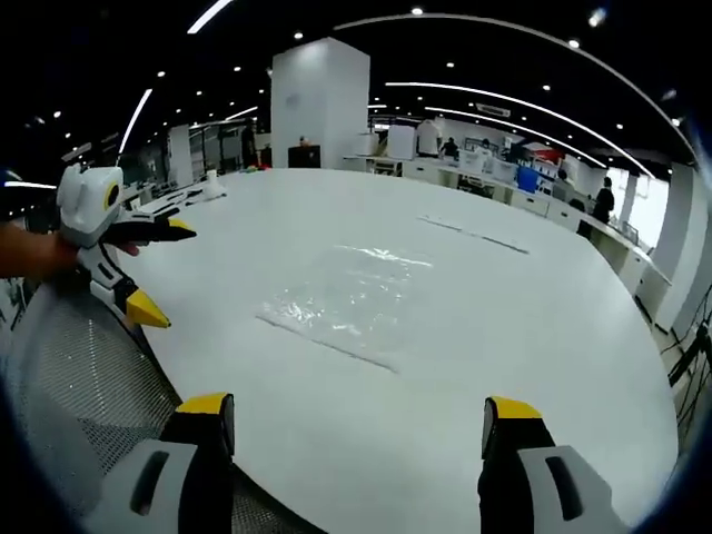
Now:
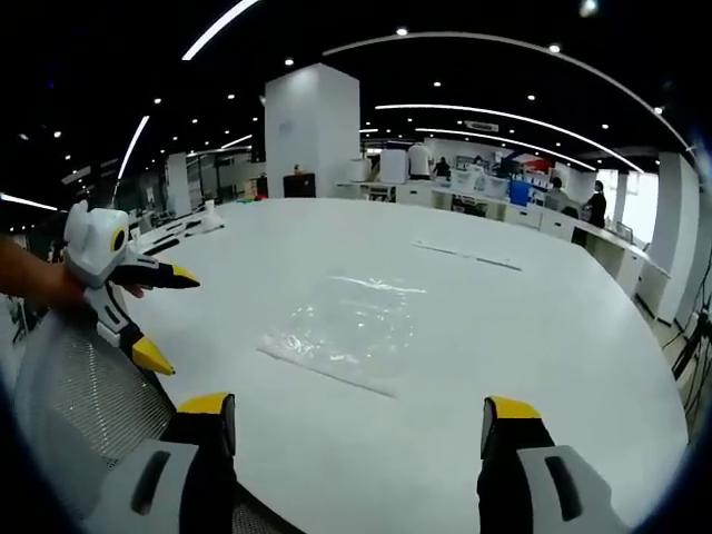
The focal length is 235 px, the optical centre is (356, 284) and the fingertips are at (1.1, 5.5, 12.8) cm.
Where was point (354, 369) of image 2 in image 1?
[355, 340]
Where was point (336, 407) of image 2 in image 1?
[336, 380]
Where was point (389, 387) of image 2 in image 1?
[392, 361]
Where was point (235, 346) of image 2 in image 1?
[233, 313]
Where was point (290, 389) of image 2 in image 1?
[289, 360]
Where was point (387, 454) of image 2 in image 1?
[388, 433]
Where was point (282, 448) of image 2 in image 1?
[279, 424]
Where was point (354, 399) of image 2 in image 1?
[355, 373]
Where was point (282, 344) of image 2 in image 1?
[281, 311]
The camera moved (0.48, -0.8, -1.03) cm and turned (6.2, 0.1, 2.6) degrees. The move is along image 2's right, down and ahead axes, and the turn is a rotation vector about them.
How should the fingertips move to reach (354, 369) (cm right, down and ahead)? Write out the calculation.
Same point in image 1: (355, 340)
Lens distortion: small
Corrected for the turn = (355, 340) rotated by (-6.2, -0.1, -2.6) degrees = (358, 368)
Disparity in x = 358 - 354 = 4 px, too small to triangulate
Estimated depth ≈ 23.8 cm
Right of the camera ≈ -0.2 cm
Down from the camera ≈ 9.0 cm
Offset = (right, down, depth) - fingertips = (-0.2, 9.0, 23.8) - (1.1, 5.5, 12.8) = (-1.3, 3.5, 11.0) cm
If I closed now, would that point be between the fingertips? no
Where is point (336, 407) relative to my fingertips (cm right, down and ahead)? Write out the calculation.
Same point in image 1: (336, 380)
Lens distortion: small
Corrected for the turn = (336, 380) rotated by (-6.2, -0.1, -2.6) degrees = (340, 412)
Disparity in y = 412 - 407 = 5 px, too small to triangulate
Estimated depth ≈ 19.5 cm
Right of the camera ≈ -1.8 cm
Down from the camera ≈ 11.4 cm
Offset = (right, down, depth) - fingertips = (-1.8, 11.4, 19.5) - (1.1, 5.5, 12.8) = (-2.9, 5.9, 6.7) cm
If I closed now, would that point be between the fingertips? no
